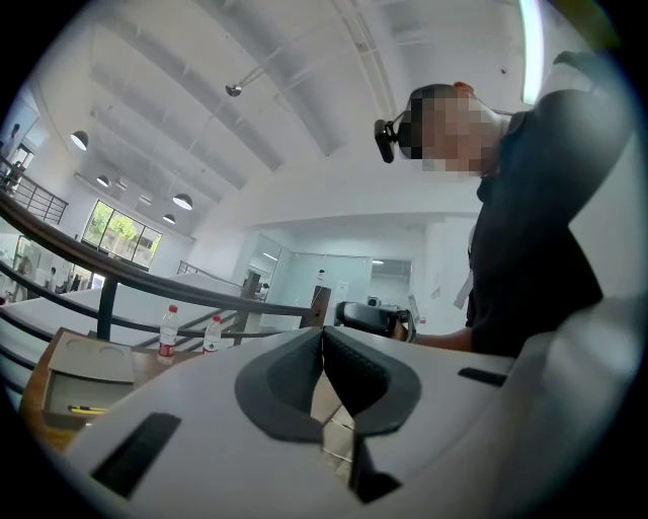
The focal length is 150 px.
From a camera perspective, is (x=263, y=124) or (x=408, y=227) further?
(x=408, y=227)

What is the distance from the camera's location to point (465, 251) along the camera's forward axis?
1117 mm

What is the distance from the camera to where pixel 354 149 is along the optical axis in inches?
89.15

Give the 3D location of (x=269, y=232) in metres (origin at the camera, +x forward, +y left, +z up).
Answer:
(4.010, 1.427, 0.625)

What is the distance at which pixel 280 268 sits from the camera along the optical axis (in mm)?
4535

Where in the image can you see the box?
[86,378]

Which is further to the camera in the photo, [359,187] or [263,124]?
[263,124]

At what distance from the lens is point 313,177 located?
2.492m

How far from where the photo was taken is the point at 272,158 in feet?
10.085

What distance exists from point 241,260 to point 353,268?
9.022ft

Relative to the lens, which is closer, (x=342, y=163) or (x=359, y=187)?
(x=359, y=187)

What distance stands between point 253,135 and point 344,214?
8.662 feet

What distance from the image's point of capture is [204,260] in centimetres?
418.4

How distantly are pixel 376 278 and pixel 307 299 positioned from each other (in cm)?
194.9

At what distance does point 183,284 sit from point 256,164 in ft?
12.102

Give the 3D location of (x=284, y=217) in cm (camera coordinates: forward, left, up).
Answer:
(247.0, 64.0, 63.8)

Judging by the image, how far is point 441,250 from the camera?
1.771m

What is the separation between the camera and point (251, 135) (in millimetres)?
2493
